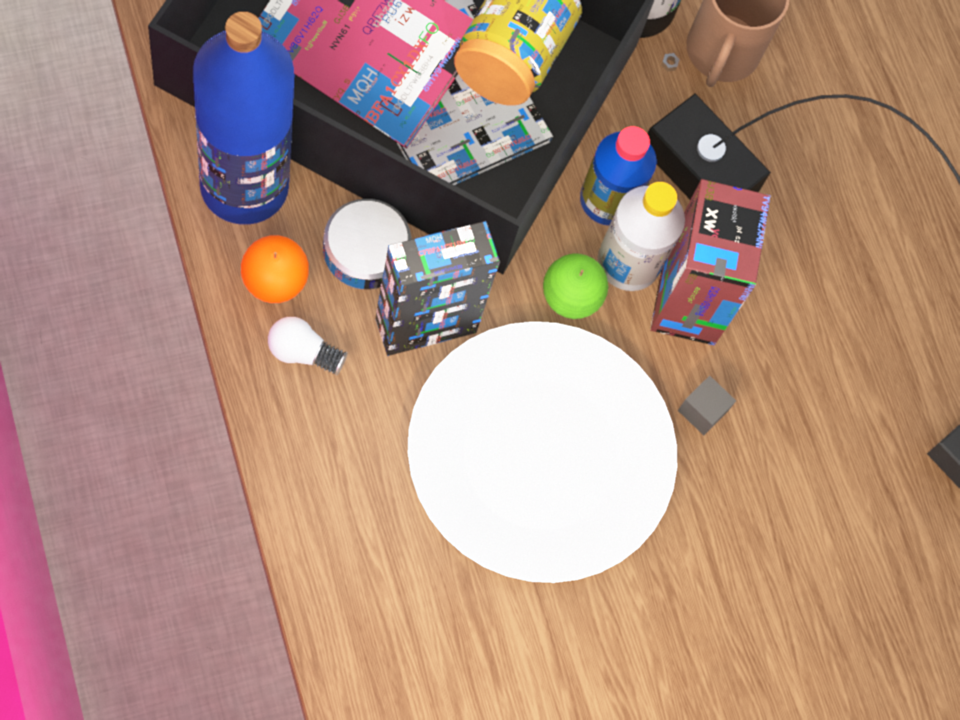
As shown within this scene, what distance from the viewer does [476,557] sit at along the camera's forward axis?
1.748 meters

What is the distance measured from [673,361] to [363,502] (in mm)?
339

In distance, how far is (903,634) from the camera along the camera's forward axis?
179.3 cm

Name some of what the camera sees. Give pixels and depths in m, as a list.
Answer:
- jar (514,46): 1.769 m
- bottle (616,172): 1.807 m

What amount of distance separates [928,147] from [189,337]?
3.241ft

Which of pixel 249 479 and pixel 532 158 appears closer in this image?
pixel 249 479

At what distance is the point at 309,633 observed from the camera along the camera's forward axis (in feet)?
5.670

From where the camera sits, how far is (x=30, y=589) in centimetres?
182.3

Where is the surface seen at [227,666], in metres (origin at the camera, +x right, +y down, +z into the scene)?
(-0.309, 0.375, 2.310)

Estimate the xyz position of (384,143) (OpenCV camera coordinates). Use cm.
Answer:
(-9.6, -21.8, 189.9)

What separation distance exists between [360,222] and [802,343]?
45.6cm

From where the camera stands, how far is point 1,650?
137.3 centimetres

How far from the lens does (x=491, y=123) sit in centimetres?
190.5

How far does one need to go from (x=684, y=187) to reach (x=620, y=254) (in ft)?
0.459

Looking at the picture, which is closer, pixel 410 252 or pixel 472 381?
pixel 410 252

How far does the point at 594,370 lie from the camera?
6.016 feet

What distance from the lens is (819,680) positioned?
176.8cm

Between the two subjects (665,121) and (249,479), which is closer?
(249,479)
